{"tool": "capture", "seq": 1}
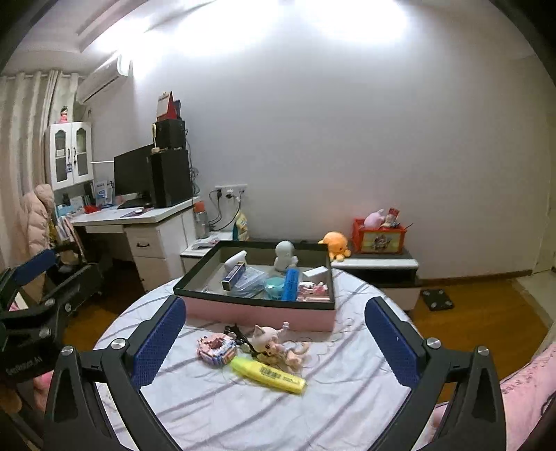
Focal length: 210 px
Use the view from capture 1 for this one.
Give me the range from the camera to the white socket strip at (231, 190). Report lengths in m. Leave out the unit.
1.48
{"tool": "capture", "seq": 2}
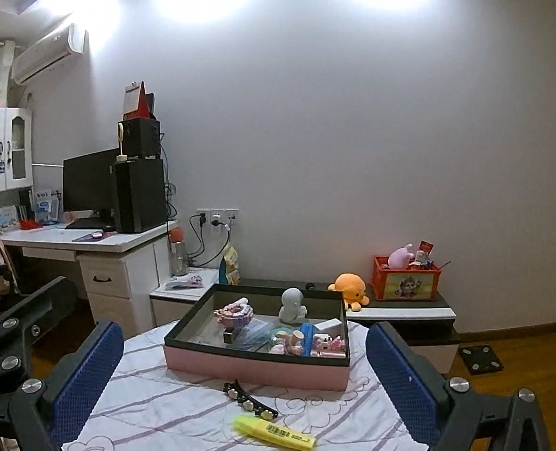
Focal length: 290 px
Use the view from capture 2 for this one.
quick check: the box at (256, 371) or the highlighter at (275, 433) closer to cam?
highlighter
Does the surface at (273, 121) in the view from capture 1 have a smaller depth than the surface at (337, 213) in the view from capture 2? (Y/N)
Y
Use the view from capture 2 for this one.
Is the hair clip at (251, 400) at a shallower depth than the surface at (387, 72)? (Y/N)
Y
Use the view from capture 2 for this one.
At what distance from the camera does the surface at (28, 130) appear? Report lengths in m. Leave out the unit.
1.68
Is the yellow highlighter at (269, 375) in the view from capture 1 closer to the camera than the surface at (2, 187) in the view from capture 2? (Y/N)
Y
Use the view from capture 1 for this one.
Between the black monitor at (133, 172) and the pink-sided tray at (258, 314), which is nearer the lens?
pink-sided tray
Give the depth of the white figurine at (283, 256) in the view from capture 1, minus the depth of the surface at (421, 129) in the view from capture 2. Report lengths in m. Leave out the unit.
-0.86
